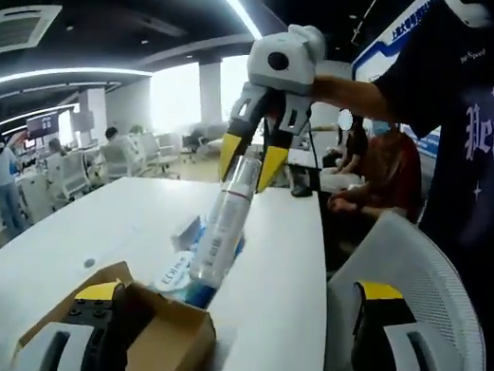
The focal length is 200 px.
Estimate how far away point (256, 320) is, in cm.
31.8
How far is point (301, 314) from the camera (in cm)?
32.1
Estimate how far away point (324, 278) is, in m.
0.400
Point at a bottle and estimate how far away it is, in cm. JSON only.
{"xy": [215, 253], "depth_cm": 15.5}
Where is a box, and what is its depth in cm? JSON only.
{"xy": [169, 349], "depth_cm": 25.2}
